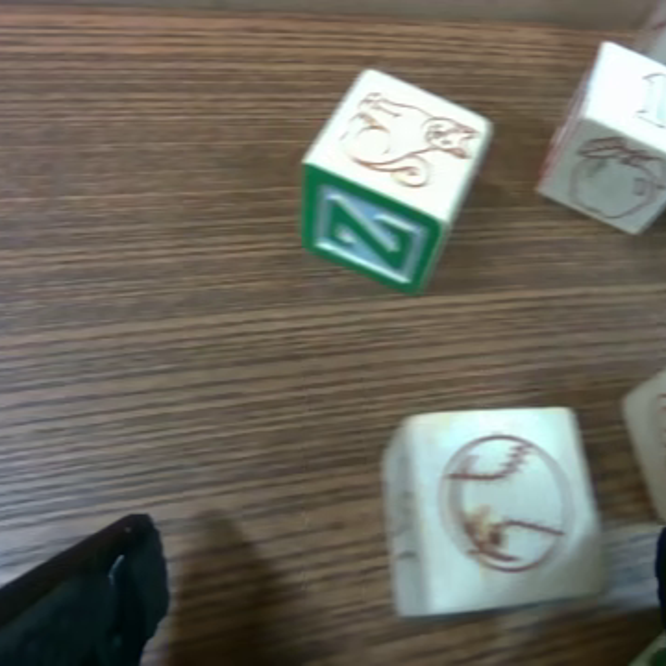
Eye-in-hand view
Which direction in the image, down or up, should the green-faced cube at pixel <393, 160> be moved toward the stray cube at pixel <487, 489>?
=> down
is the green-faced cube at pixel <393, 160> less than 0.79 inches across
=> nope
